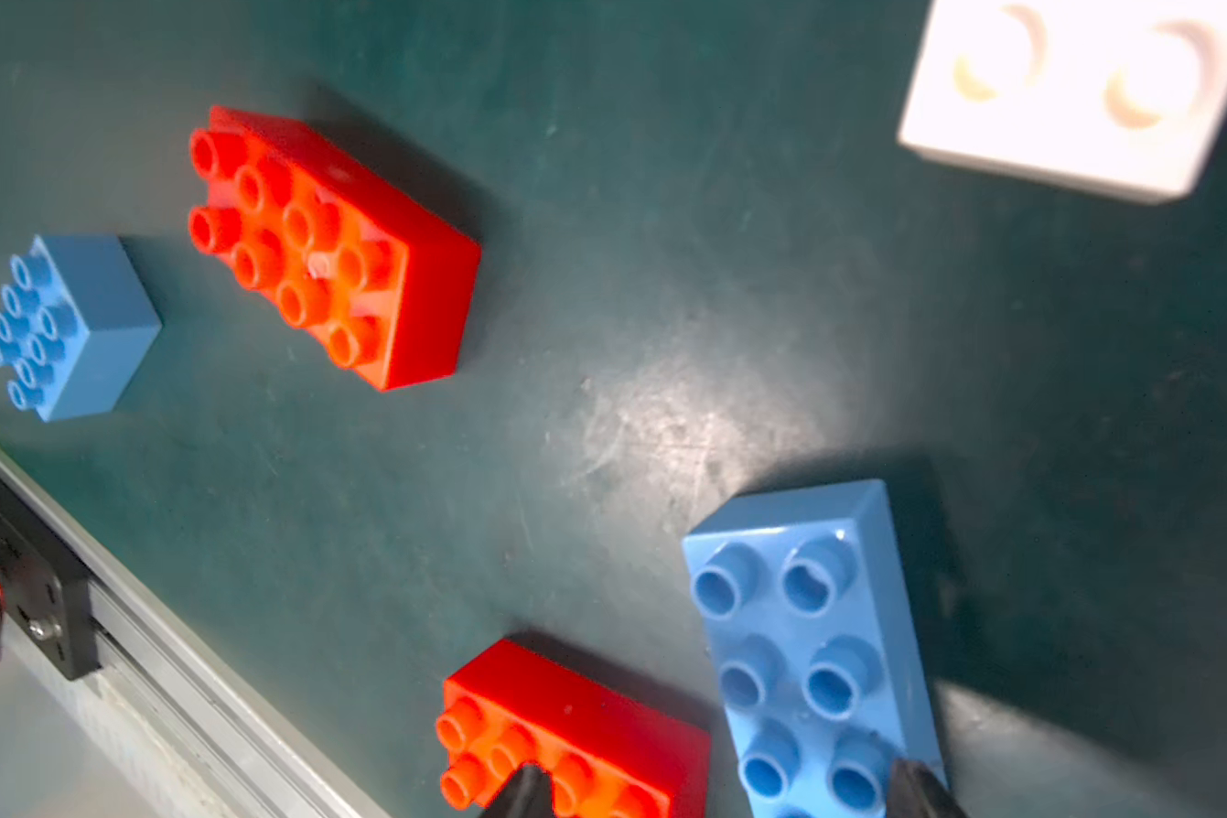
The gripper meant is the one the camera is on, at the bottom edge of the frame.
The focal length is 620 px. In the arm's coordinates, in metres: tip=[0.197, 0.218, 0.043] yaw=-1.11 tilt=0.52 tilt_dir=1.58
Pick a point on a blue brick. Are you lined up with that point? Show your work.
Blue brick: pixel (810, 675)
Where the gripper would land: (762, 747)
Error right in the picture: about 0.008 m
Error up in the picture: about 0.016 m
Picture right, in the arm's axes = (cos(yaw), sin(yaw)) = (cos(-1.11), sin(-1.11)) = (0.445, -0.896)
Picture up, in the arm's axes = (-sin(yaw), cos(yaw)) = (0.896, 0.445)
Move = error right * picture right + error up * picture up = 0.008 * (0.445, -0.896) + 0.016 * (0.896, 0.445) = (0.018, 0.000) m
New position = tip + move = (0.197, 0.218) + (0.018, 0.000) = (0.215, 0.218) m
Length of the move = sqrt(0.018^2 + 0.000^2) = 0.018 m
Lined up (within 0.02 m)? 0.018 < 0.02, so yes
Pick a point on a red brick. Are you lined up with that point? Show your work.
Red brick: pixel (581, 771)
Where the gripper would land: (762, 747)
Error right in the picture: about -0.041 m
Error up in the picture: about -0.022 m
Picture right, in the arm's axes = (cos(yaw), sin(yaw)) = (cos(-1.11), sin(-1.11)) = (0.445, -0.896)
Picture up, in the arm's axes = (-sin(yaw), cos(yaw)) = (0.896, 0.445)
Move = error right * picture right + error up * picture up = -0.041 * (0.445, -0.896) + (-0.022) * (0.896, 0.445) = (-0.038, 0.027) m
New position = tip + move = (0.197, 0.218) + (-0.038, 0.027) = (0.159, 0.245) m
Length of the move = sqrt((-0.038)^2 + 0.027^2) = 0.047 m
Lined up (within 0.02 m)? 0.047 >= 0.02, so no
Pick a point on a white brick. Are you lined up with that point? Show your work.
White brick: pixel (1084, 58)
Where the gripper would land: (762, 747)
Error right in the picture: about 0.036 m
Error up in the picture: about 0.097 m
Picture right, in the arm's axes = (cos(yaw), sin(yaw)) = (cos(-1.11), sin(-1.11)) = (0.445, -0.896)
Picture up, in the arm's axes = (-sin(yaw), cos(yaw)) = (0.896, 0.445)
Move = error right * picture right + error up * picture up = 0.036 * (0.445, -0.896) + 0.097 * (0.896, 0.445) = (0.103, 0.011) m
New position = tip + move = (0.197, 0.218) + (0.103, 0.011) = (0.300, 0.229) m
Length of the move = sqrt(0.103^2 + 0.011^2) = 0.104 m
Lined up (within 0.02 m)? 0.104 >= 0.02, so no
